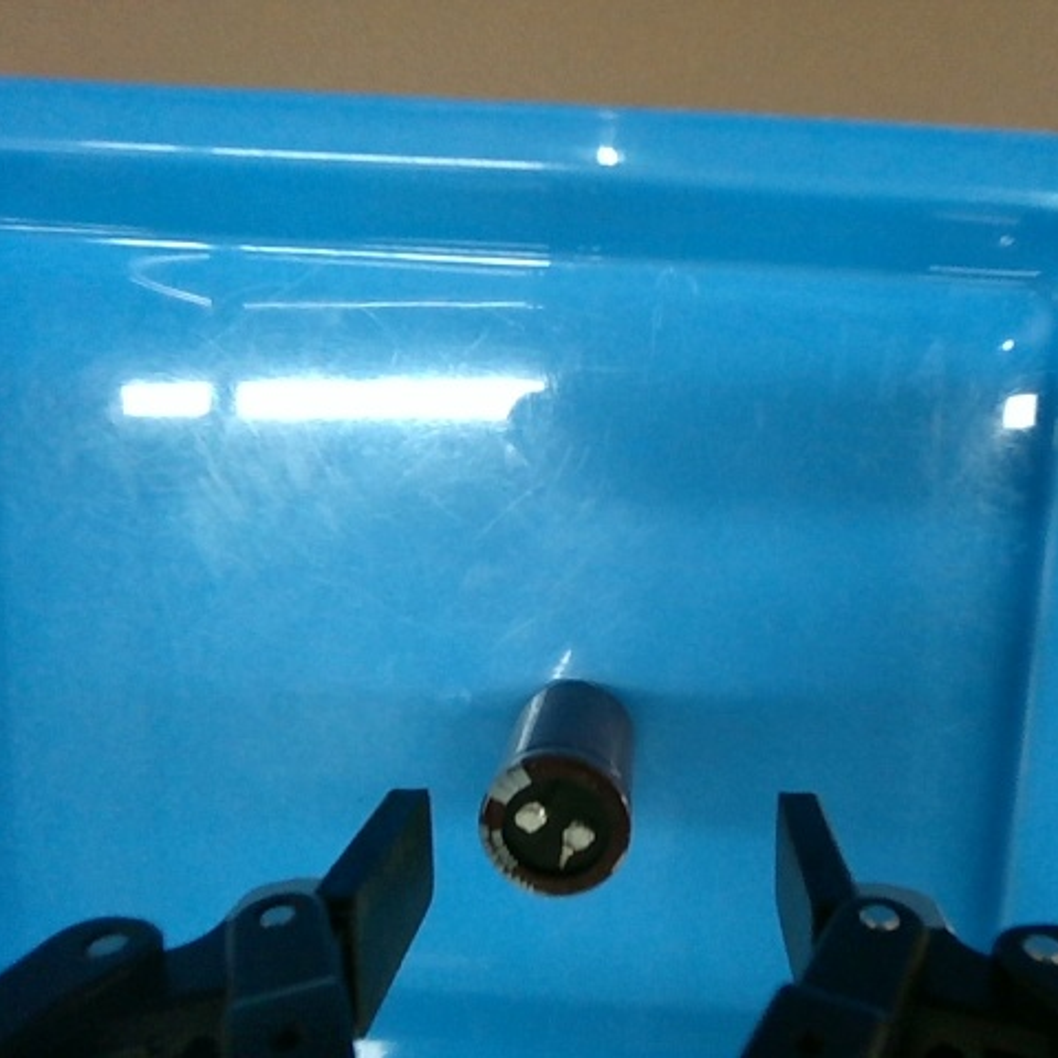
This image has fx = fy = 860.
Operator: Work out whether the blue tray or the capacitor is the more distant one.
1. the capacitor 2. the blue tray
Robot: 2
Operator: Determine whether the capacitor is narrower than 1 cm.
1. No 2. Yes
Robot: 1
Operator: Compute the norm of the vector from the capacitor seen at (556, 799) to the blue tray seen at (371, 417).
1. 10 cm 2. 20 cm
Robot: 1
